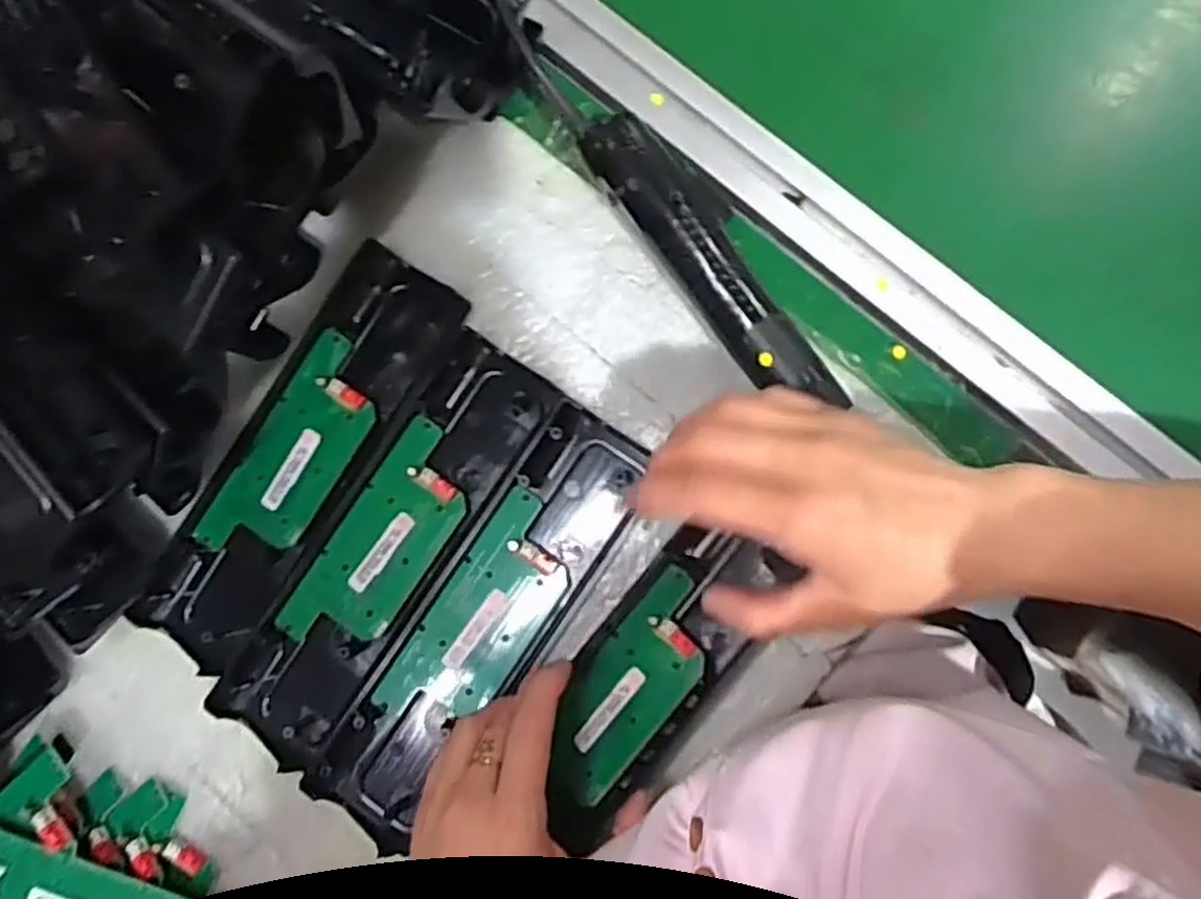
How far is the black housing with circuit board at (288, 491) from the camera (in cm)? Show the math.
Endpoints: (422, 271), (183, 651)
Actual span ~ 24.8 cm
Apparent span = sqrt((422 - 183)**2 + (651 - 271)**2) = 449 px
Focal length ~ 810 px
Depth = focal length * actual span / apparent span = 810 * 24.8 / 449 = 44.7 cm
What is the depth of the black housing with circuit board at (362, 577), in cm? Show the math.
Endpoints: (533, 372), (269, 751)
Actual span ~ 25.0 cm
Apparent span = sqrt((533 - 269)**2 + (751 - 372)**2) = 462 px
Depth = focal length * actual span / apparent span = 810 * 25.0 / 462 = 43.8 cm
